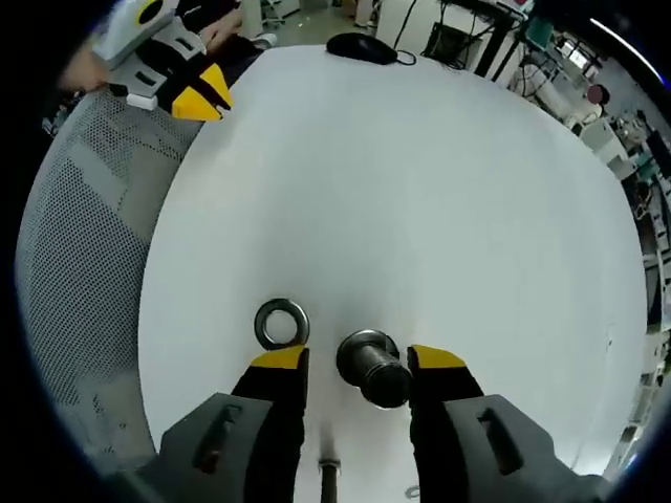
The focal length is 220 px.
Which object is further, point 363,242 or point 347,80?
point 347,80

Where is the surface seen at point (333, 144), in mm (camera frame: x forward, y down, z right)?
(177, -93, -14)

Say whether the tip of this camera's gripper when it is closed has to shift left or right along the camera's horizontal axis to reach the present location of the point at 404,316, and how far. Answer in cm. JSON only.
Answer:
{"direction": "right", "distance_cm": 2.4}

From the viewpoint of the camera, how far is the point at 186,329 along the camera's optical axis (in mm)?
123

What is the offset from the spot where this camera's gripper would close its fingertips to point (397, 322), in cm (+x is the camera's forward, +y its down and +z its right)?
(0.8, -0.9, 2.0)

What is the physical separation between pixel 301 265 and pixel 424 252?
8.5cm

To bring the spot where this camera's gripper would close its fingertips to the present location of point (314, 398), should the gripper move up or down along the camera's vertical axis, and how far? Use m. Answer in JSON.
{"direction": "down", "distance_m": 0.040}

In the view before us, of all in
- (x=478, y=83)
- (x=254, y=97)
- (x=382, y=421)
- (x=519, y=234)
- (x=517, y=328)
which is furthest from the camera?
(x=478, y=83)

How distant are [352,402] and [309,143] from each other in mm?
204

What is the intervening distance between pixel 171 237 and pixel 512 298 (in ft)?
0.95

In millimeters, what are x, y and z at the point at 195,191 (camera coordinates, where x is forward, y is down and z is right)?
(157, -53, -137)

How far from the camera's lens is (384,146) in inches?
7.06

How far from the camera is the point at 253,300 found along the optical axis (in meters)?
0.13

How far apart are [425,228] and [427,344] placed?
0.08m

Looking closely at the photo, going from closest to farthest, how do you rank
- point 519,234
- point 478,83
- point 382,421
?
point 382,421
point 519,234
point 478,83

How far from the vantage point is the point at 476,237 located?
158 millimetres

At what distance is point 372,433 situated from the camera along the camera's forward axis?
111 millimetres

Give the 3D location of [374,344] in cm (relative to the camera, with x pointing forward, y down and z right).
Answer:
(11.3, 5.1, 1.4)

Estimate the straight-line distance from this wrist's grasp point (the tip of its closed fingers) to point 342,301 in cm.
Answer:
3.0

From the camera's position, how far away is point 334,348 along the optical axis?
12.9 cm

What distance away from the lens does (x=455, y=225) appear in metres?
0.16

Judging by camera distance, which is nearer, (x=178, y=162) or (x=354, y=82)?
(x=178, y=162)

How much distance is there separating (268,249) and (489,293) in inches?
6.56

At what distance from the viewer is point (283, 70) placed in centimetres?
22.3

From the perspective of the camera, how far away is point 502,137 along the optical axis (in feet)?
0.67

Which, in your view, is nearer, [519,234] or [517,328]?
[517,328]
